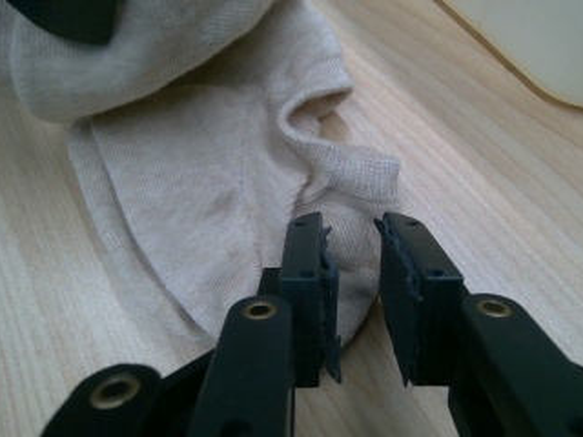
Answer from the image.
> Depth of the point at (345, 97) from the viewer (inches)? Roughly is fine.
Around 5 inches.
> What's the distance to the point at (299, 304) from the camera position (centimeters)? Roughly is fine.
Around 6 centimeters.
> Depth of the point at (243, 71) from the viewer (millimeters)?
Around 130 millimeters.
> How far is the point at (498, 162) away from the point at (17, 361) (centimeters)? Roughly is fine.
Around 15 centimeters.
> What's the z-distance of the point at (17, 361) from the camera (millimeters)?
Around 111 millimeters.
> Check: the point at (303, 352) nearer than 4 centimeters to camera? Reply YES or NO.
NO.
